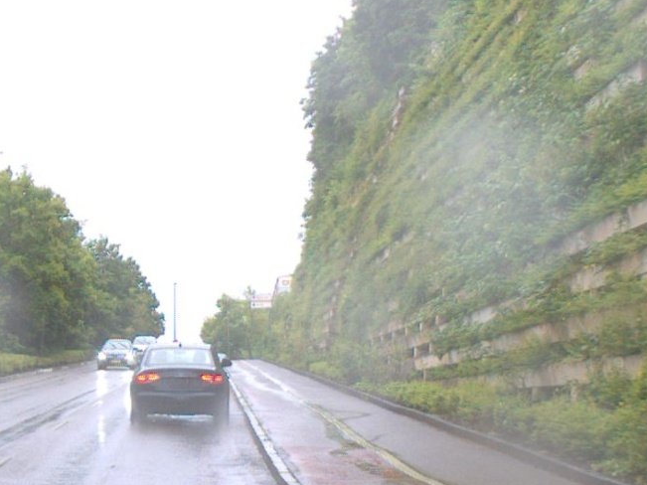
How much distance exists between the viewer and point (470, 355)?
2984cm

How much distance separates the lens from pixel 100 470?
17.9m

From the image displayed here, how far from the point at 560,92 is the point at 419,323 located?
7.31m

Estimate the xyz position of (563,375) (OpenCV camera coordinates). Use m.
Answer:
(3.17, 1.70, 21.92)

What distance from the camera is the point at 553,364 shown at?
74.0 ft

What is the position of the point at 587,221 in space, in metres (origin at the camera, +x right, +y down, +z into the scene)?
(3.48, -0.26, 22.04)

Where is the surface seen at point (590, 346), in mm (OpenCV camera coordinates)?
(3318, 1250, 20660)

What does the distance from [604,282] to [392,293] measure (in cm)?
2181

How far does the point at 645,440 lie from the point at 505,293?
1292 centimetres

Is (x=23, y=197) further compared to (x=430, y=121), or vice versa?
(x=23, y=197)

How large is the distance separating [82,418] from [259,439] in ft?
20.2

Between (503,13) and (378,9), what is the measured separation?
105 ft

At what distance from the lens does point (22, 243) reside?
69805mm

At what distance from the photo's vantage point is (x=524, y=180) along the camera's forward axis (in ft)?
83.4

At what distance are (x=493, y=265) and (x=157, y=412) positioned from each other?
6173 millimetres

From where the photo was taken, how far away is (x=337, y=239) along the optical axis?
232ft

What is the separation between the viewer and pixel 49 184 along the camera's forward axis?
7107cm

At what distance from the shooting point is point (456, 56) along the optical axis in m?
45.4

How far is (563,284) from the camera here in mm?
22420
